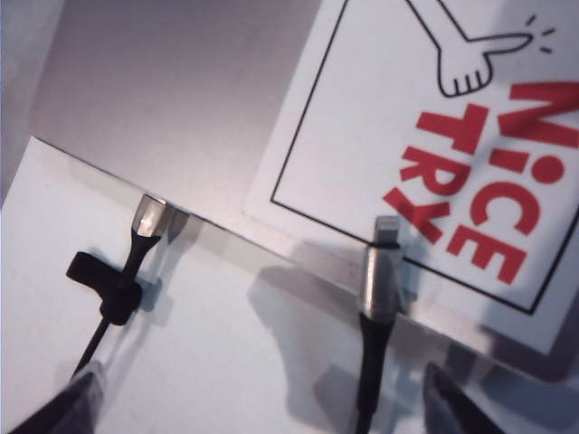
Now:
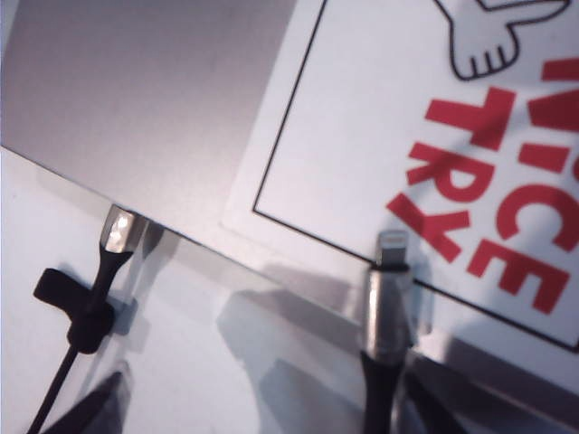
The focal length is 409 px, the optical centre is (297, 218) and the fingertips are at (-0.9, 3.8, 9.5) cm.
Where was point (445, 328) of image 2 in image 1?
[428, 297]
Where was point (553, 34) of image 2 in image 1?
[519, 63]
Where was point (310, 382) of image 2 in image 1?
[317, 351]
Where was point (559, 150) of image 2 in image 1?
[521, 155]
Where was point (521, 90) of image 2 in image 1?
[493, 107]
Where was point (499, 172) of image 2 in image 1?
[474, 171]
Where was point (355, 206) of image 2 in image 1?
[357, 197]
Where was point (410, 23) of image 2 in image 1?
[406, 49]
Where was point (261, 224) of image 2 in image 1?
[277, 212]
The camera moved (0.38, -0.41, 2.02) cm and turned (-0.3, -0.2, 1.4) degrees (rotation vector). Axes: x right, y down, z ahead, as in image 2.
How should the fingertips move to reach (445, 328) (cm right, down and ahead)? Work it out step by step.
Match in image 1: (428, 297)
Lens distortion: small
Without the rotation = (428, 297) rotated by (0.3, 0.2, -1.4) degrees = (431, 292)
Shift in y = 292 - 328 = -36 px
Pixels from centre = 292 - 218 = 74 px
Depth = (focal length * move down - pixels from centre * move ahead) / shift = (409 * (-0.41) - 74 * 2.02) / (-36) = (-167.69 - 149.48) / (-36) = -317.17 / (-36) = 8.8 cm
Right of the camera = (x - centre x) * depth / focal length = (445 - 297) * 8.8 / 409 = 3.2 cm
Down from the camera = (y - centre y) * depth / focal length = (328 - 218) * 8.8 / 409 = 2.4 cm
From the fingertips = (right, down, depth) - fingertips = (3.2, 2.4, 8.8) - (-0.9, 3.8, 9.5) = (4.1, -1.4, -0.7) cm
If I closed now, would that point be between the fingertips? maybe
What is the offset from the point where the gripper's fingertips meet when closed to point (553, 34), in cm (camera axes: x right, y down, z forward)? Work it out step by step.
Match in image 1: (519, 63)
Lens distortion: small
Without the rotation = (519, 63) rotated by (0.3, 0.2, -1.4) degrees = (517, 55)
Shift in x = 517 - 553 = -36 px
Pixels from centre = 517 - 297 = 220 px
Depth = (focal length * move right - pixels from centre * move ahead) / shift = (409 * 0.38 - 220 * 2.02) / (-36) = (155.42 - 444.4) / (-36) = -288.98 / (-36) = 8.0 cm
Right of the camera = (x - centre x) * depth / focal length = (553 - 297) * 8.0 / 409 = 5.0 cm
Down from the camera = (y - centre y) * depth / focal length = (34 - 218) * 8.0 / 409 = -3.6 cm
From the fingertips = (right, down, depth) - fingertips = (5.0, -3.6, 8.0) - (-0.9, 3.8, 9.5) = (5.9, -7.4, -1.5) cm
If I closed now, would that point be between the fingertips? no
